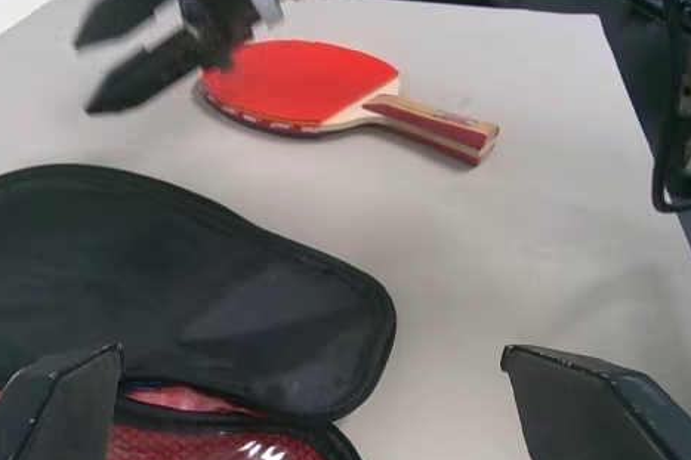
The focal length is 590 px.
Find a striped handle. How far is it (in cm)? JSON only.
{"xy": [453, 133], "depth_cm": 40.5}
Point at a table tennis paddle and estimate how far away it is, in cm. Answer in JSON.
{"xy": [345, 92], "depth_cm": 45.4}
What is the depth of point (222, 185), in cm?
38.5
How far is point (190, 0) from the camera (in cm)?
28.2
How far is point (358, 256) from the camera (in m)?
0.338
